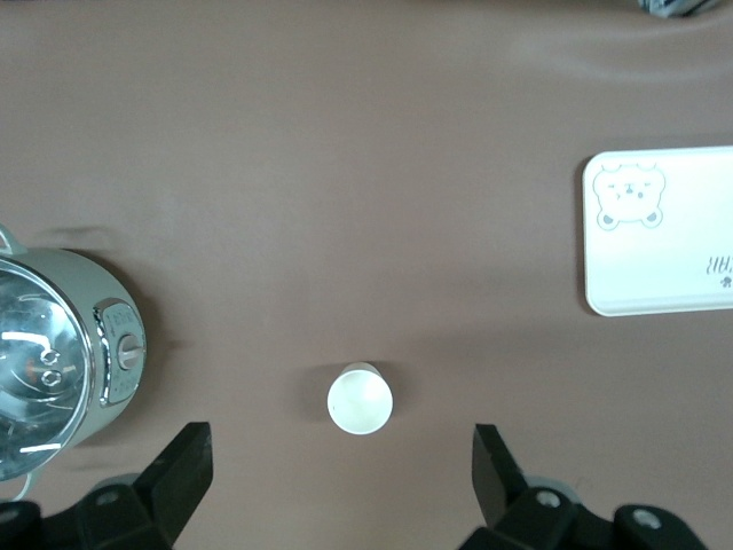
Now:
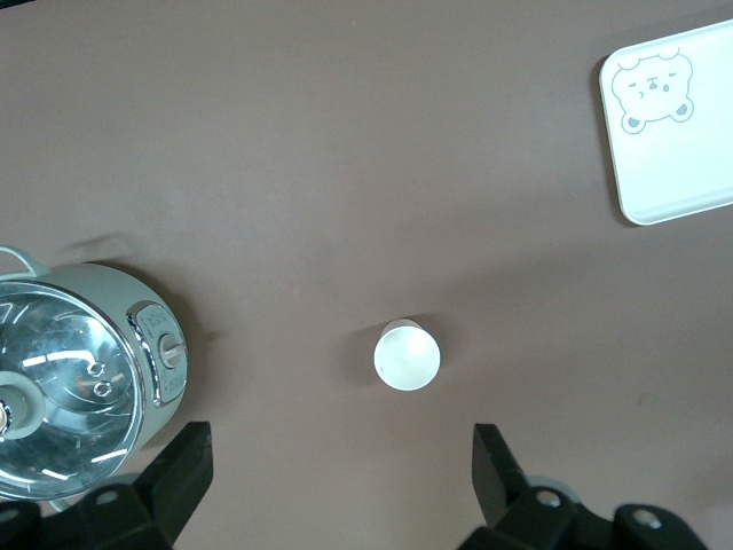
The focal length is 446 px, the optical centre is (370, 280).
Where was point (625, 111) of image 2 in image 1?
[602, 208]
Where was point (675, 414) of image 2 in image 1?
[609, 503]
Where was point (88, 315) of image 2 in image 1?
[54, 302]
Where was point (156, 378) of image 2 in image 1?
[108, 377]
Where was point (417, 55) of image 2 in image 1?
[422, 120]
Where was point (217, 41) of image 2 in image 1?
[240, 70]
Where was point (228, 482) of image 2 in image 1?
hidden
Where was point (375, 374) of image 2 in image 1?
[326, 411]
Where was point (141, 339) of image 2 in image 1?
[102, 335]
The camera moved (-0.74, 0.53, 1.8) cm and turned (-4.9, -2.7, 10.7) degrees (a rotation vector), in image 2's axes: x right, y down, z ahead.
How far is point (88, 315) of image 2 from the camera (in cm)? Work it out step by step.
Same point in image 1: (54, 302)
Lens distortion: small
Corrected for the turn = (54, 302) rotated by (4.9, 2.7, -10.7) degrees = (92, 318)
Parallax in x = 92 - 88 = 4 px, too small to triangulate
Estimated depth ≈ 48.1 cm
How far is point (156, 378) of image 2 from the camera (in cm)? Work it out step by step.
Same point in image 1: (108, 377)
Lens distortion: small
Corrected for the turn = (108, 377) rotated by (4.9, 2.7, -10.7) degrees = (158, 379)
Parallax in x = 158 - 156 = 2 px, too small to triangulate
Estimated depth ≈ 48.5 cm
